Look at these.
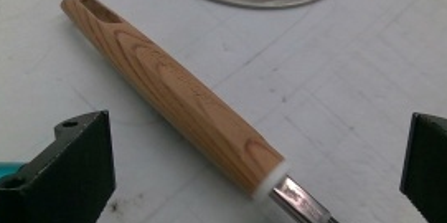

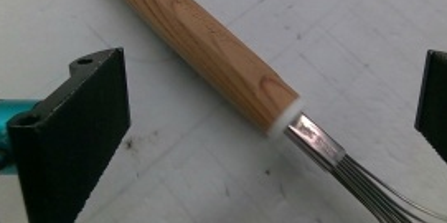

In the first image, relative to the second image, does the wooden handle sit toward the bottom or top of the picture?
Bottom

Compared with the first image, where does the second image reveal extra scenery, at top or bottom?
Bottom

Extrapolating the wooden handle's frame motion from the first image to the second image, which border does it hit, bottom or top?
Top

